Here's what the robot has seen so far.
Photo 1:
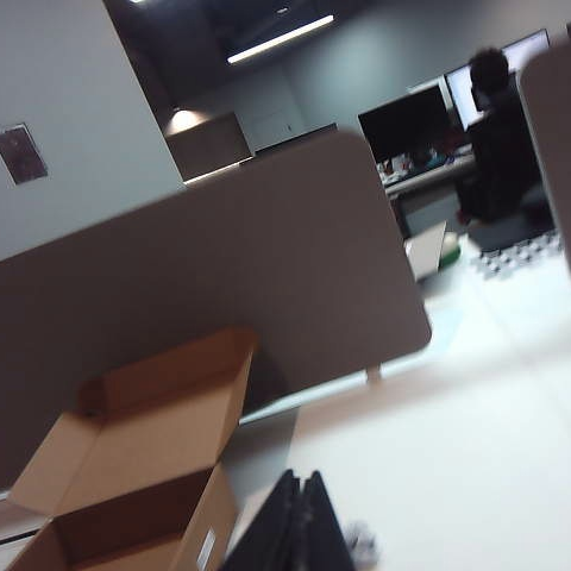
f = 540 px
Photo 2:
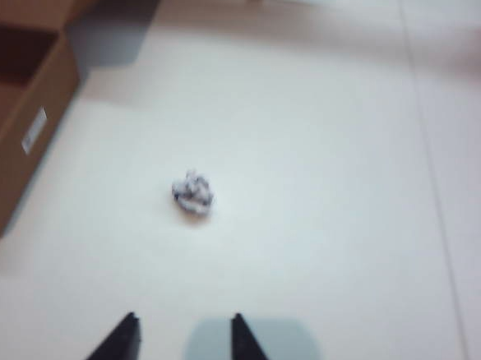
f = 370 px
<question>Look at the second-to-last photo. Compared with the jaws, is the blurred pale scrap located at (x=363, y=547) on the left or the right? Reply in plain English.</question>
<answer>From what I can see, right.</answer>
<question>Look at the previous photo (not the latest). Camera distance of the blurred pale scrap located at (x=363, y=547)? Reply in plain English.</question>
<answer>0.451 m, roughly.</answer>
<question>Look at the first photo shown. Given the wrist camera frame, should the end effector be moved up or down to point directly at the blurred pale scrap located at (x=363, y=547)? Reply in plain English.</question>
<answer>Down in the wrist-cam view.</answer>
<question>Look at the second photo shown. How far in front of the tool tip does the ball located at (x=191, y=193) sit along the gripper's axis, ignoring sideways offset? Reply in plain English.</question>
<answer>The ball located at (x=191, y=193) is 0.193 m ahead.</answer>
